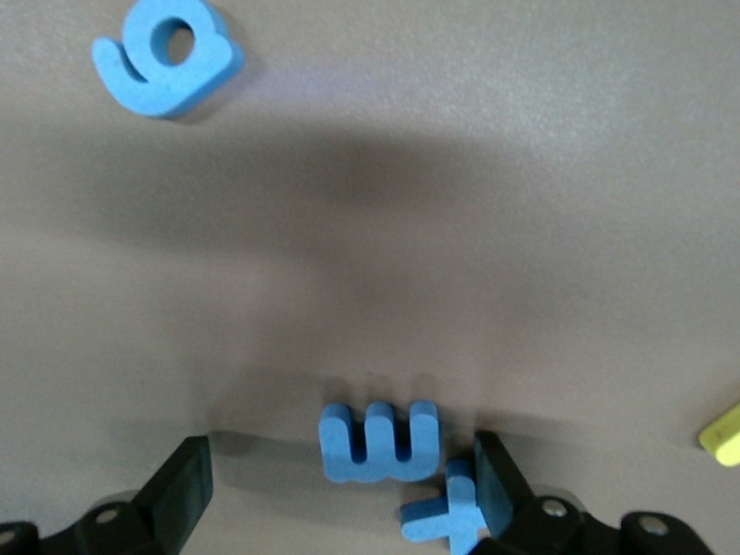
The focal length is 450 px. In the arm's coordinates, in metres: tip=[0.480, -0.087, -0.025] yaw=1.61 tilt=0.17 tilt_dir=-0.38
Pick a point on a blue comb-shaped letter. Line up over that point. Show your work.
Blue comb-shaped letter: pixel (380, 442)
Where the gripper would land: (343, 442)
Error right in the picture ≈ 0.015 m
Error up in the picture ≈ 0.019 m
Picture right, in the arm's axes = (cos(yaw), sin(yaw)) = (cos(1.61), sin(1.61)) = (-0.039, 0.999)
Picture up, in the arm's axes = (-sin(yaw), cos(yaw)) = (-0.999, -0.039)
Move = error right × picture right + error up × picture up = 0.015 × (-0.039, 0.999) + 0.019 × (-0.999, -0.039) = (-0.020, 0.014) m
Goal = tip + move = (0.480, -0.087) + (-0.020, 0.014) = (0.460, -0.073) m
Distance to move = √((-0.020)² + 0.014²) = 0.024 m
Lined up to begin with (within 0.02 m)? 0.024 ≥ 0.02, so no
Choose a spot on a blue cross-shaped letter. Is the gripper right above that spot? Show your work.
Blue cross-shaped letter: pixel (445, 513)
Where the gripper would land: (343, 442)
Error right in the picture ≈ 0.036 m
Error up in the picture ≈ -0.008 m
Picture right, in the arm's axes = (cos(yaw), sin(yaw)) = (cos(1.61), sin(1.61)) = (-0.039, 0.999)
Picture up, in the arm's axes = (-sin(yaw), cos(yaw)) = (-0.999, -0.039)
Move = error right × picture right + error up × picture up = 0.036 × (-0.039, 0.999) + (-0.008) × (-0.999, -0.039) = (0.007, 0.036) m
Goal = tip + move = (0.480, -0.087) + (0.007, 0.036) = (0.487, -0.051) m
Distance to move = √(0.007² + 0.036²) = 0.037 m
Lined up (within 0.02 m)? 0.037 ≥ 0.02, so no
